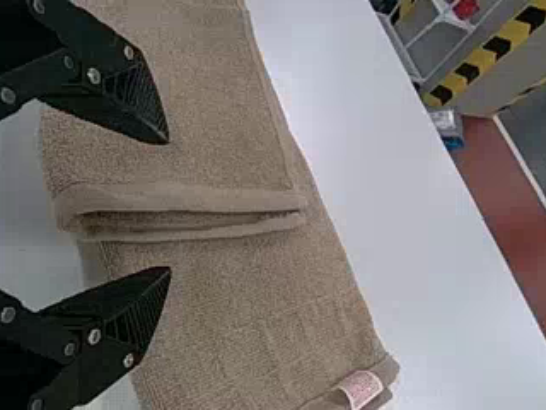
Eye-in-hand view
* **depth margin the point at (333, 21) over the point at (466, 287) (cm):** 12.5
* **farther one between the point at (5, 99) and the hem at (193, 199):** hem at (193, 199)
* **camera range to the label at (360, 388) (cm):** 22.7
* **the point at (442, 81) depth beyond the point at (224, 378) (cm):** 190.8
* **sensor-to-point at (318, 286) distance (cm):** 26.5
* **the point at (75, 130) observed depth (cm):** 23.6
